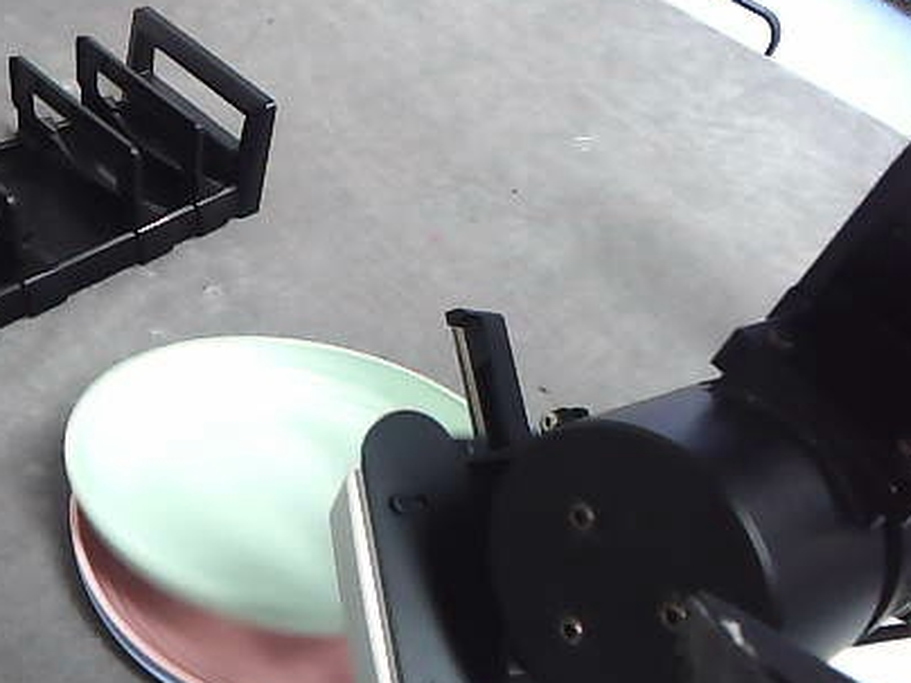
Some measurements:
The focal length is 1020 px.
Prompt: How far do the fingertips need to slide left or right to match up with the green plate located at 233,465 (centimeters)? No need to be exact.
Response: The side-to-side move that centers the gripper on the green plate located at 233,465 is 5 cm to the left.

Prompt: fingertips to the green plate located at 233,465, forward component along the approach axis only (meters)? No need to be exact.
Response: The approach depth from the fingertips to the green plate located at 233,465 is about 0.33 m.

